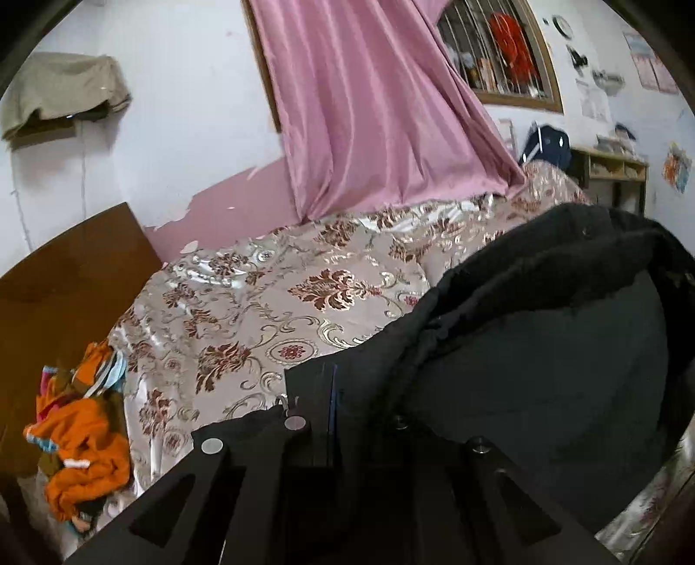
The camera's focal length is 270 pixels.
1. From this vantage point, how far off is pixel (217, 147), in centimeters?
Roughly 101.1 centimeters.
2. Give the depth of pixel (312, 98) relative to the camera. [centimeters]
About 85.3 centimeters from the camera.
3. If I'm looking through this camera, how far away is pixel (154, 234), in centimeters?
The camera is 118.9 centimeters from pixel (154, 234).
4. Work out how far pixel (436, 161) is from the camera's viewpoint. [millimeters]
It's about 1031 millimeters away.
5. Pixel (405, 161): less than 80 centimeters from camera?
nope
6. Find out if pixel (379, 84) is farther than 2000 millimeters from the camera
nope
